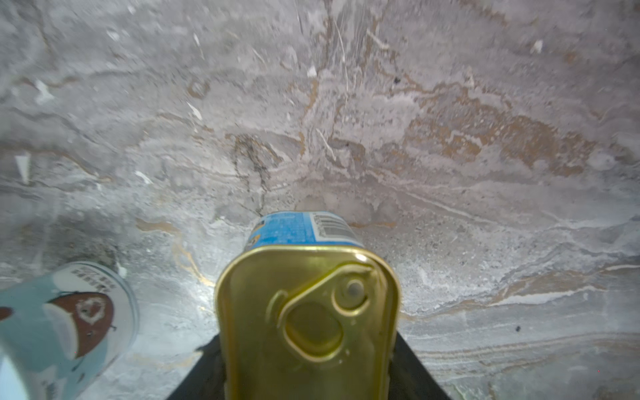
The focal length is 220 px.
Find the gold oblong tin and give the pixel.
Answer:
(304, 312)

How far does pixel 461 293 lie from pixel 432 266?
27mm

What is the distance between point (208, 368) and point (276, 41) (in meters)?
0.16

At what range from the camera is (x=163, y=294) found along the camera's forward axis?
0.519ft

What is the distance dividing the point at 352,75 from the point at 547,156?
13.6 centimetres

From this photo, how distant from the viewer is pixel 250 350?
2.60 inches

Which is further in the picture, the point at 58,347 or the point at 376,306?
the point at 58,347

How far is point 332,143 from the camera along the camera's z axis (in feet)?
0.48

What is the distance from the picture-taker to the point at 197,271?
15.6 cm

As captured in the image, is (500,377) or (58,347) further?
(500,377)

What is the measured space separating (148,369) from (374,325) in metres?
0.18

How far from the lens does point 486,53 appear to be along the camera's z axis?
14.0cm

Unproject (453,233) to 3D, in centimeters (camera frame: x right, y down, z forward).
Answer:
(10.0, 2.4, 15.0)

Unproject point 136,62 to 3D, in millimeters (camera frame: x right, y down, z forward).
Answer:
(-109, -81, 146)

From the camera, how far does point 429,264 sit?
152 mm

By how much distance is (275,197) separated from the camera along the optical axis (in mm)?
151

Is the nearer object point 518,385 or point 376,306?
point 376,306

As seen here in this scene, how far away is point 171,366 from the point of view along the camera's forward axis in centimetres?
16.3
